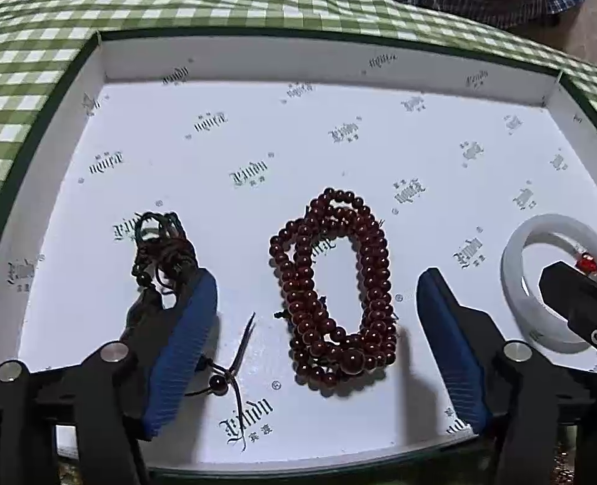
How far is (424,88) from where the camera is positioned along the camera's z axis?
0.230 m

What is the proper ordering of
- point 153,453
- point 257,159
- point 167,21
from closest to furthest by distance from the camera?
1. point 153,453
2. point 257,159
3. point 167,21

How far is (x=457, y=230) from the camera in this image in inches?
6.79

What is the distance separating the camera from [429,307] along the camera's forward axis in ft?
0.355

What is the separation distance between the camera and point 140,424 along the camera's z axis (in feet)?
0.218

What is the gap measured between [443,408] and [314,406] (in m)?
0.048

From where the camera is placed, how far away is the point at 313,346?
0.125 m

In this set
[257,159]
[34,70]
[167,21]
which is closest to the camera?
[257,159]

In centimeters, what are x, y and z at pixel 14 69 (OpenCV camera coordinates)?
(-21.7, -11.7, 20.8)

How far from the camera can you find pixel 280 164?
0.599ft

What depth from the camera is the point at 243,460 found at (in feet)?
0.368

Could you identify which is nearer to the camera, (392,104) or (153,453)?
(153,453)

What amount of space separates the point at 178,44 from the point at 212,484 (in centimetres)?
21.6

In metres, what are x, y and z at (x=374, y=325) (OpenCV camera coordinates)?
(0.026, 0.030, 0.133)

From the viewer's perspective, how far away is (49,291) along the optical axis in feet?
0.435

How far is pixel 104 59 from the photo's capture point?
0.193 metres

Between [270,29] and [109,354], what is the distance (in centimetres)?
18.8

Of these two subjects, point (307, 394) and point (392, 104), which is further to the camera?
point (392, 104)

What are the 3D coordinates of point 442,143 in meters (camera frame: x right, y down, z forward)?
(0.083, -0.055, 0.206)

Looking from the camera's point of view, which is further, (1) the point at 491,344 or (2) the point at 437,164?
(2) the point at 437,164

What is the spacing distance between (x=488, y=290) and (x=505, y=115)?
0.146 meters

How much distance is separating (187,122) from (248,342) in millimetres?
120

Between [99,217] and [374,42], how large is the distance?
179 millimetres
